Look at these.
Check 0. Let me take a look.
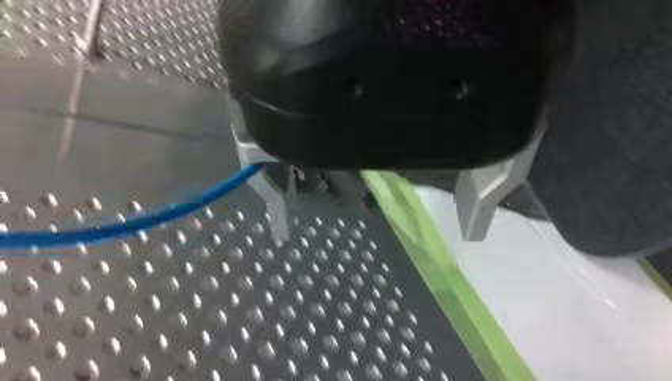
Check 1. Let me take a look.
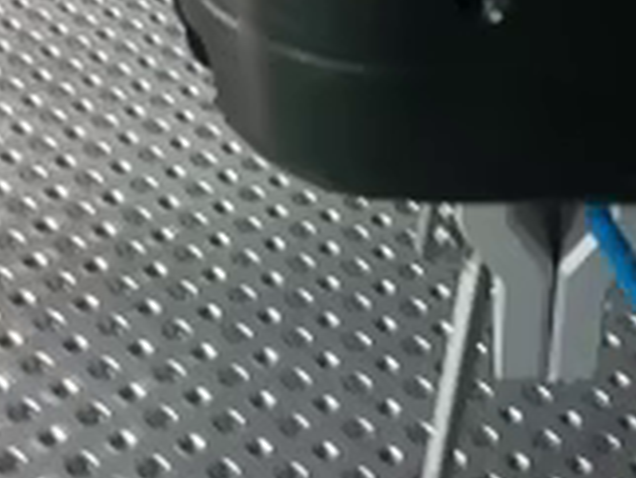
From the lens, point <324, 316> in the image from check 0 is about 27.4 centimeters away.
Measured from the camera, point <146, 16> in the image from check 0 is 40.9 centimeters away.
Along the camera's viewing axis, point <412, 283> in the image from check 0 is 33.9 centimeters out.
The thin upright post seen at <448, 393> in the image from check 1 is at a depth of 30.5 centimeters.
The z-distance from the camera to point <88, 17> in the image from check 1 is 56.6 centimeters.
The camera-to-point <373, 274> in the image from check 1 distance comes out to 43.4 centimeters.
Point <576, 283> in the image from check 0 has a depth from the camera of 48.4 centimeters.
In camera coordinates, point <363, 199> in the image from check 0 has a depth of 38.3 centimeters.
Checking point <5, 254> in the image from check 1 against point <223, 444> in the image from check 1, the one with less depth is point <223, 444> in the image from check 1.
